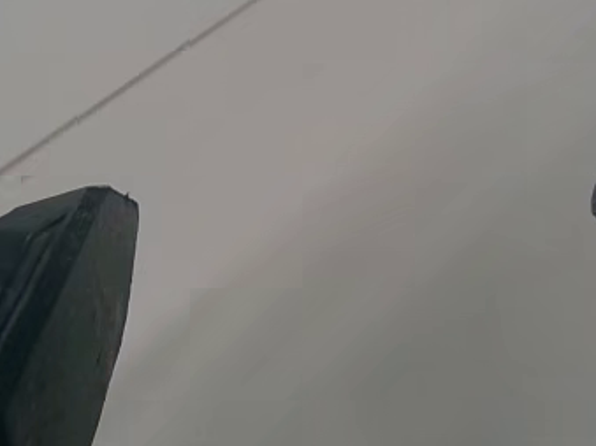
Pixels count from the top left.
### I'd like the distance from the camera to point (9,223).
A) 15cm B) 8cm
B

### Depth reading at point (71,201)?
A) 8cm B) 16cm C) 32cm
A

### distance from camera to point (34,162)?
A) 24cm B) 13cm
A

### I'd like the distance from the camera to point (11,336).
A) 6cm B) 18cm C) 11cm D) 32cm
A

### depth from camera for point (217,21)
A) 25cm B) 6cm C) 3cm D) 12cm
A

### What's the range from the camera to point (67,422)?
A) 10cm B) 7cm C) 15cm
B

